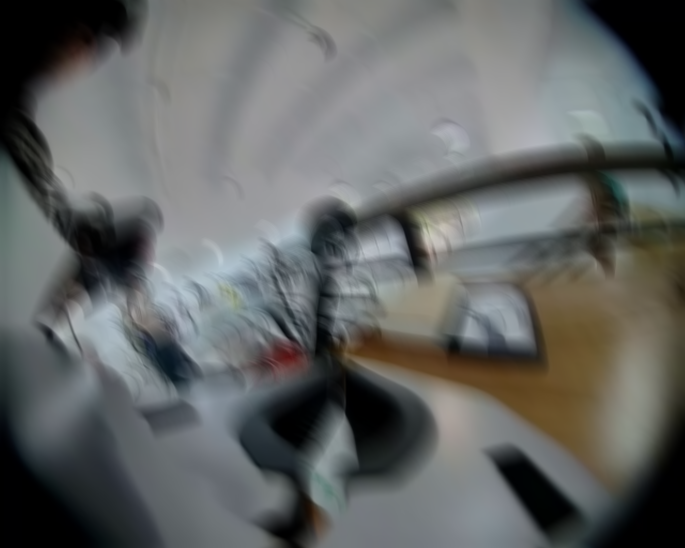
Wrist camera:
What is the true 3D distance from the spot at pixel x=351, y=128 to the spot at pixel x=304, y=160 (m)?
Approximately 1.44 metres.
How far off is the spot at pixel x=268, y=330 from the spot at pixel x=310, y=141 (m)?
Approximately 4.10 metres.
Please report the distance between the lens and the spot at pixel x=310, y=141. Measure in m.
Approximately 3.10 metres.
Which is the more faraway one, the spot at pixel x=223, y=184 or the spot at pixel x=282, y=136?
The spot at pixel x=223, y=184.
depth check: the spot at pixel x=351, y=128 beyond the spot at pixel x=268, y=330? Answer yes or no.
Yes.
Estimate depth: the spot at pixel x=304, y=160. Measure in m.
Approximately 3.67 metres.
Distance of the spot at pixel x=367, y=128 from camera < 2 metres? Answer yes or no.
No.
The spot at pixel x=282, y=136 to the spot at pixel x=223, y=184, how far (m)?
Approximately 1.84 metres.
